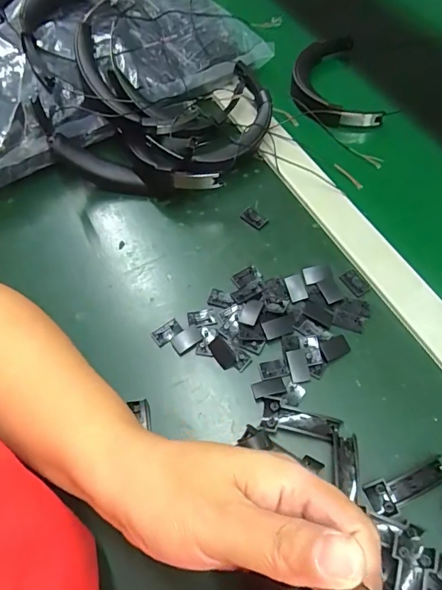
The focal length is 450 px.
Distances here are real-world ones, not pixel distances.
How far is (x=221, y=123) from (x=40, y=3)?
0.208 meters

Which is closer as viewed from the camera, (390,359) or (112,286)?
(390,359)

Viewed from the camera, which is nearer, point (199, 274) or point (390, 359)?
point (390, 359)

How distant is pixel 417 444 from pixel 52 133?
1.390 ft

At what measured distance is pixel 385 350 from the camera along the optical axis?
0.369 metres

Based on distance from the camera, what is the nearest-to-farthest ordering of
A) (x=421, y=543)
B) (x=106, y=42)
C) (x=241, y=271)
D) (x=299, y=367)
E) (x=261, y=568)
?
(x=261, y=568)
(x=421, y=543)
(x=299, y=367)
(x=241, y=271)
(x=106, y=42)

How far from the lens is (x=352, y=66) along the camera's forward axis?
58.1 centimetres

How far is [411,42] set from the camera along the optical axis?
574mm

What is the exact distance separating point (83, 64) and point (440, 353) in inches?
17.28

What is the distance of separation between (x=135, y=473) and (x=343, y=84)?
558 millimetres

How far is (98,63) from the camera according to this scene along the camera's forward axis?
46.3 cm

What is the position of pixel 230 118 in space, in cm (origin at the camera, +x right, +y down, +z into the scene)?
(1.1, -20.1, 51.0)

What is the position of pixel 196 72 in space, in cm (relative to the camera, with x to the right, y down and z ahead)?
(-2.8, -25.1, 50.3)

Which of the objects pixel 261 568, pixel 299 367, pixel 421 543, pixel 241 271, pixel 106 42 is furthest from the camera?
pixel 106 42

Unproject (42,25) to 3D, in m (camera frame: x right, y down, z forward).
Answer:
(-0.178, -0.268, 0.444)

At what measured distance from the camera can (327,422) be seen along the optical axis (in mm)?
338

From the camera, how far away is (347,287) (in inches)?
15.59

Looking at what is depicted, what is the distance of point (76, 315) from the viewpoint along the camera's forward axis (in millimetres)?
400

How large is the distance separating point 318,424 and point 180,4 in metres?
0.487

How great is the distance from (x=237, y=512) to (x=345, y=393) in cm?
19.9

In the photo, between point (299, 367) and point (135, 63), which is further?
point (135, 63)

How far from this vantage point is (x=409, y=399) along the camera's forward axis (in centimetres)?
34.9

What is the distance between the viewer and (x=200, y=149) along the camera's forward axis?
1.471 feet
